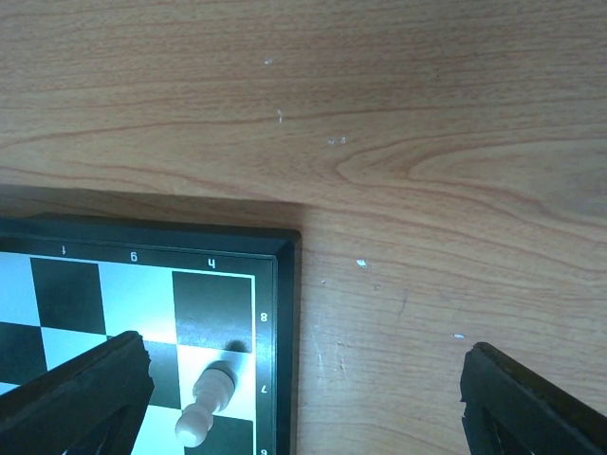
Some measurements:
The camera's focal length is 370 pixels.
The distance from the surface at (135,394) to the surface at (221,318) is 0.058 m.
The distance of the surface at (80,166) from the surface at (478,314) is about 0.173 m.
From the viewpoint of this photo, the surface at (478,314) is 0.142 m away.
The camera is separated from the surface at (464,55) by 0.122 m.
